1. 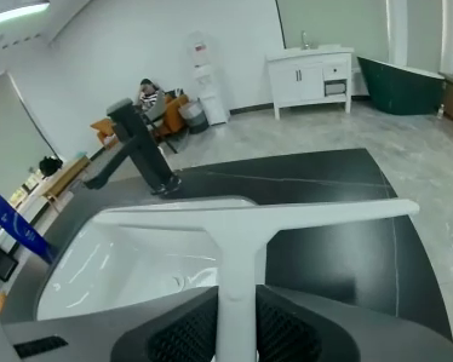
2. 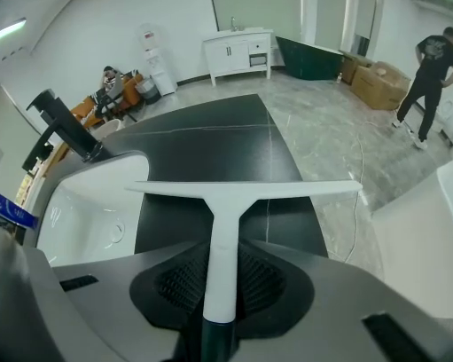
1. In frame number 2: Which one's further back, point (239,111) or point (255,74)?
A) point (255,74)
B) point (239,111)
A
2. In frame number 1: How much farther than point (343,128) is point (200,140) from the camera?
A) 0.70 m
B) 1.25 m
A
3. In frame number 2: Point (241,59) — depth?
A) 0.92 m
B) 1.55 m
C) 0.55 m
B
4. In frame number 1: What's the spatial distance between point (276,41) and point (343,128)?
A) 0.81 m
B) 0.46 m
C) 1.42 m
C
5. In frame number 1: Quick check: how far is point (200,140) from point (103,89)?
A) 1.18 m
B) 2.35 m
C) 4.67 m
B
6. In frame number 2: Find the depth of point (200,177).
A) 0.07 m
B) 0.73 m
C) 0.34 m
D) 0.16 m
D
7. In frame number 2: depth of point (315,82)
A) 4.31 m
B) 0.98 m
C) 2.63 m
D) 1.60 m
D
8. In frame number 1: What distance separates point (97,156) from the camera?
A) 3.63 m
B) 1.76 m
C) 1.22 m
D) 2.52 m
A
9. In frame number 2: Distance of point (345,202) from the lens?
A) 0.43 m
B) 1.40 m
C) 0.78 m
C
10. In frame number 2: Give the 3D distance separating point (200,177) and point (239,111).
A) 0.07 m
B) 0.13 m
B
